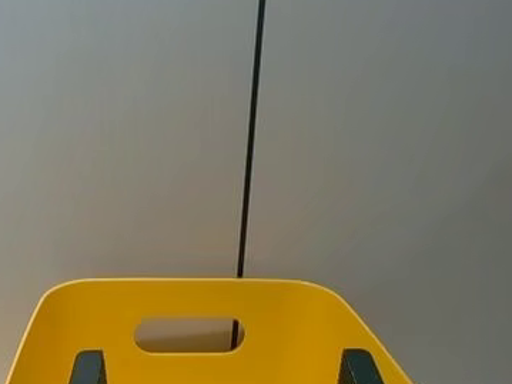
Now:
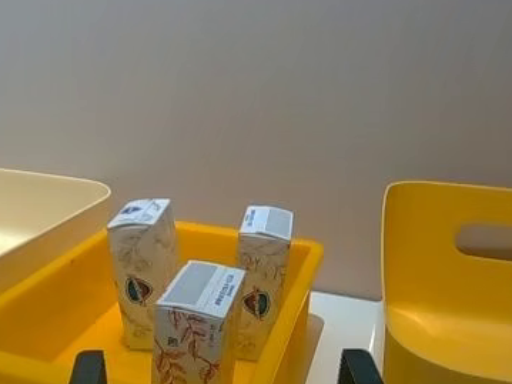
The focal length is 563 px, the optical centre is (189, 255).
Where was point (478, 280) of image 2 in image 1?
[167, 377]
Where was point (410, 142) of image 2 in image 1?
[70, 232]
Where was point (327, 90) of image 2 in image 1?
out of view
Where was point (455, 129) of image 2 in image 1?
[117, 216]
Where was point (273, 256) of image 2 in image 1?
out of view
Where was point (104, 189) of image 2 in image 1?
out of view
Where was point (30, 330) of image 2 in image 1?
out of view
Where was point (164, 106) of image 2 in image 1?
out of view
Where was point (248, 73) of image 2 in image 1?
out of view
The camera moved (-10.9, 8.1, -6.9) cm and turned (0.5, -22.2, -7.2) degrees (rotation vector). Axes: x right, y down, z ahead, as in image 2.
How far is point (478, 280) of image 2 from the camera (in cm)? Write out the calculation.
Match in image 1: (167, 377)
Lens distortion: small
Without the rotation = (167, 377) rotated by (-0.5, 22.2, 7.2) degrees = (376, 400)
Shift in y = 400 - 280 = 120 px
Pixels from centre = 400 - 255 = 145 px
Depth = (focal length * move down - pixels from centre * move ahead) / shift = (563 * 8.1 - 145 * (-6.9)) / 120 = (4560.3 - (-1000.5)) / 120 = 5560.8 / 120 = 46.3 cm
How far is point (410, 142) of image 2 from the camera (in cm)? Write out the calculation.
Match in image 1: (70, 232)
Lens distortion: small
Without the rotation = (70, 232) rotated by (-0.5, 22.2, 7.2) degrees = (294, 236)
Shift in x = 294 - 410 = -116 px
Pixels from centre = 294 - 189 = 105 px
Depth = (focal length * move right - pixels from centre * move ahead) / shift = (563 * (-10.9) - 105 * (-6.9)) / (-116) = (-6136.7 - (-724.5)) / (-116) = -5412.2 / (-116) = 46.7 cm
